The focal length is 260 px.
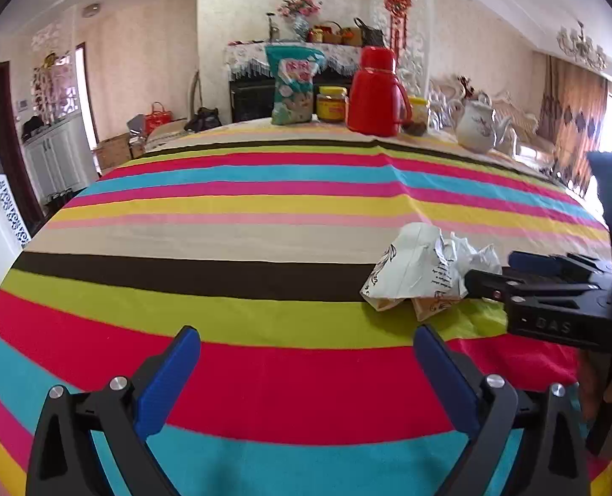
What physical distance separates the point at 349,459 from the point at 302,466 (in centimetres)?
2.6

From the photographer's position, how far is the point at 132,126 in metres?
2.862

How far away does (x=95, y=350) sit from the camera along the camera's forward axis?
0.146 metres

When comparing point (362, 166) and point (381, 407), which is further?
point (362, 166)

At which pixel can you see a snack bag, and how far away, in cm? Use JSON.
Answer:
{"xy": [292, 85], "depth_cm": 58.7}

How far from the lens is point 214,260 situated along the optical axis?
0.233 meters

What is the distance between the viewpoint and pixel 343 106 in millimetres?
636

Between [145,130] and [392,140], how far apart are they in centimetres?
367.2

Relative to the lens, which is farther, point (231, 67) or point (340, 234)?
point (231, 67)

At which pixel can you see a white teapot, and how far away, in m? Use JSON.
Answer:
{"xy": [474, 125], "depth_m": 0.540}

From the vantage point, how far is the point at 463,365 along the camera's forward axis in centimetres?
7.3

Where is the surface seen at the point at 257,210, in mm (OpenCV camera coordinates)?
(-56, -45, 302)

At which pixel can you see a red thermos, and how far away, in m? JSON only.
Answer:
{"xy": [375, 91], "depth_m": 0.533}

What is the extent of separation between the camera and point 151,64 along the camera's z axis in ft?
8.120

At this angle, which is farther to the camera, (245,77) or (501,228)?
(245,77)

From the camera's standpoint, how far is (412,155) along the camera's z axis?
0.485m

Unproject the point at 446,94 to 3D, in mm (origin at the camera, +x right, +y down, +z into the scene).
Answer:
(1741, -1937, 2499)

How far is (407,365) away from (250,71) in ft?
7.678

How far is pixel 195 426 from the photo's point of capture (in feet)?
0.385

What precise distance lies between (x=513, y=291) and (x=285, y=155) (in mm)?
416
